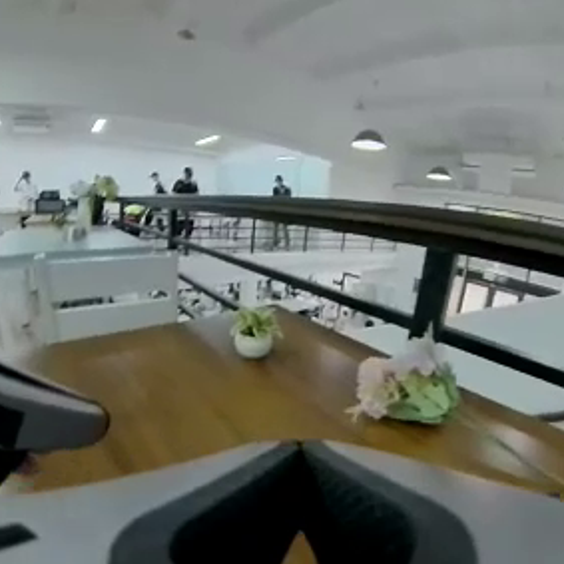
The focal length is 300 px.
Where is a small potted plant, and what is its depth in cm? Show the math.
Position in the image: (256, 327)
Endpoints: (256, 307), (256, 357)
Size in pixels = 357 - 307 = 50 px
Actual size ≈ 8.2 cm
Depth = focal length * actual size / size in pixels = 300 * 8.2 / 50 = 49.2 cm
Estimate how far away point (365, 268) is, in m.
5.980
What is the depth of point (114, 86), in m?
2.959
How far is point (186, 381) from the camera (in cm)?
40.3
